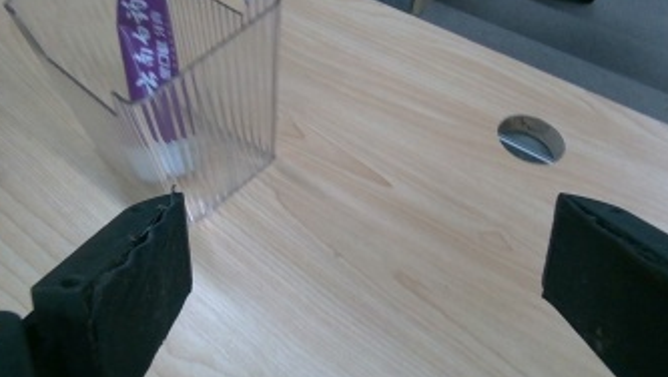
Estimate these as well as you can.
Input: What's the camera's distance to the container seen at (197,97)?
a. 0.198 m b. 0.100 m
Output: a
Input: Range to the point at (662,101)?
a. 1.274 m b. 2.741 m
Output: a
Input: Quick one: the point at (508,227) nearer the lens than the point at (151,29)?
a. No b. Yes
Output: a
Input: What distance is the point at (277,311) from the camera at?
a. 0.405 m b. 0.236 m
Output: b
Input: Distance, the container seen at (197,97) to the point at (508,227)?
a. 0.475 m b. 0.202 m c. 0.310 m
Output: b
